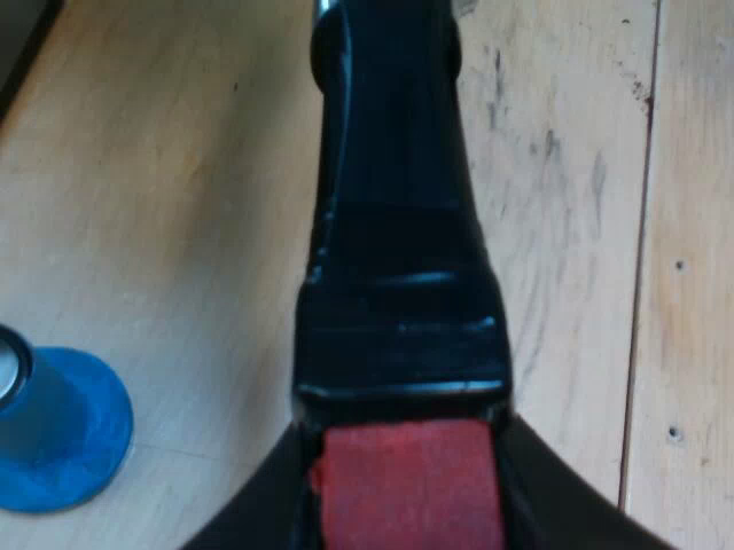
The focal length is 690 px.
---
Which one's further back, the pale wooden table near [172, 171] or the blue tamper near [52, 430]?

the pale wooden table

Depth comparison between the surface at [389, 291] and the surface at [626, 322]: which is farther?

the surface at [626, 322]

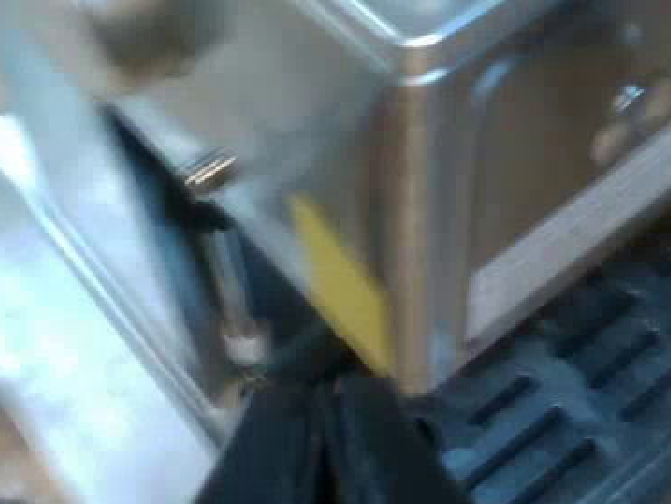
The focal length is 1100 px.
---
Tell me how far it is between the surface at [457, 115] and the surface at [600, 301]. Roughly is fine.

29 centimetres

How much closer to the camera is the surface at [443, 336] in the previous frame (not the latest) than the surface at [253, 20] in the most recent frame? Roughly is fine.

8 centimetres

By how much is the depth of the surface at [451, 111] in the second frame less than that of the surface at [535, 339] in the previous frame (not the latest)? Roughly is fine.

12 centimetres

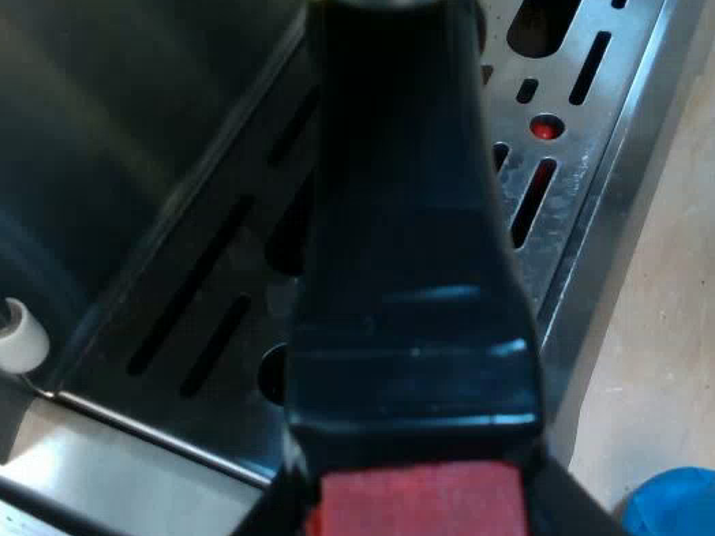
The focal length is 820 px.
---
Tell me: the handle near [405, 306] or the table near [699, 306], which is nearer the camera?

the handle

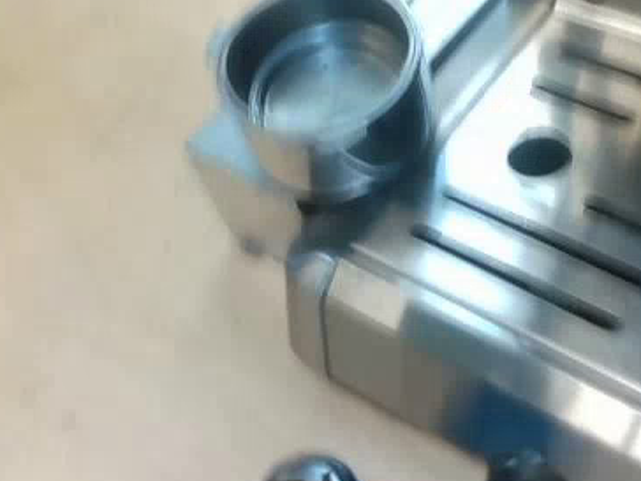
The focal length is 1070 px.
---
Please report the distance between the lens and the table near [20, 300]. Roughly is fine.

40 centimetres

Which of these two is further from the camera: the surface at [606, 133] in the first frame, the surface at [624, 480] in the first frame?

the surface at [606, 133] in the first frame

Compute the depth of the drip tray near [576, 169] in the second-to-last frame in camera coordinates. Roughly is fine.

26 centimetres

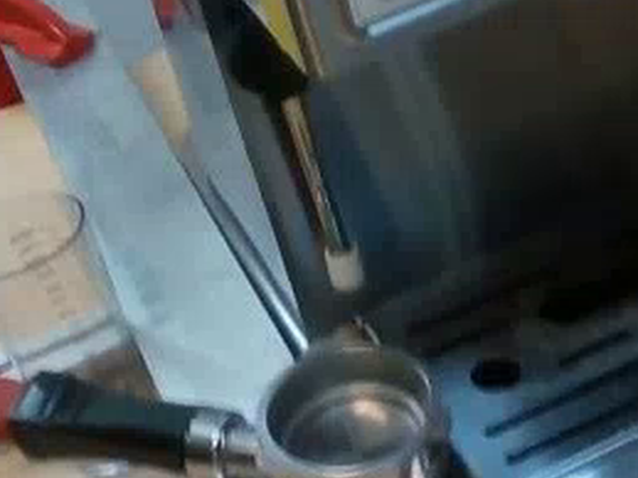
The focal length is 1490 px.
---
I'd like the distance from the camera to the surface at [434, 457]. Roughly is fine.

47 centimetres

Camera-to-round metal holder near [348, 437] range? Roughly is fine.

50 centimetres

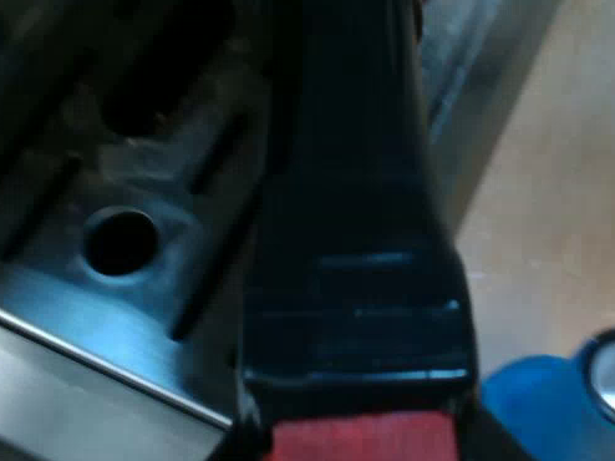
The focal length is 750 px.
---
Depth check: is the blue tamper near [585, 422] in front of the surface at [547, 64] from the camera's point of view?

yep

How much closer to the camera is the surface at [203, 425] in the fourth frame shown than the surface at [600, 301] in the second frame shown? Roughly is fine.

7 centimetres

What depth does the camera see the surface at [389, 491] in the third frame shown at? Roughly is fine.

8 centimetres

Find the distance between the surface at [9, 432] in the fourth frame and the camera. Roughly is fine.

37 centimetres

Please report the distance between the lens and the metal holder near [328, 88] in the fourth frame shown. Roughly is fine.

33 centimetres

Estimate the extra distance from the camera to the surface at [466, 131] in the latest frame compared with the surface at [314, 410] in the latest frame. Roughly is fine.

13 centimetres

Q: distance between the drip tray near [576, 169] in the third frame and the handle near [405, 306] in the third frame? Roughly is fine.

18 centimetres

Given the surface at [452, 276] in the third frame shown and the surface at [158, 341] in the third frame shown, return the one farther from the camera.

the surface at [158, 341] in the third frame shown

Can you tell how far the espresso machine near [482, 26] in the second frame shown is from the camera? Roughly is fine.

14 centimetres

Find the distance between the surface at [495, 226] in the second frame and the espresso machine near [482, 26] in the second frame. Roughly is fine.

5 centimetres

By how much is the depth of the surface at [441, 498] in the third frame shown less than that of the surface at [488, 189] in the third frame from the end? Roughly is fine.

23 centimetres

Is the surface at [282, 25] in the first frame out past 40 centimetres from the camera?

nope

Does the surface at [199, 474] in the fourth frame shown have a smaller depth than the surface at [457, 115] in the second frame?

nope

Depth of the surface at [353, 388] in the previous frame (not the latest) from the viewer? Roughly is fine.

50 centimetres

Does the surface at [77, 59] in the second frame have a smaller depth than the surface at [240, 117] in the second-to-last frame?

yep

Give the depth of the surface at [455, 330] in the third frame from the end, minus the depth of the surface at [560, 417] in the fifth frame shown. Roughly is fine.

-21 centimetres

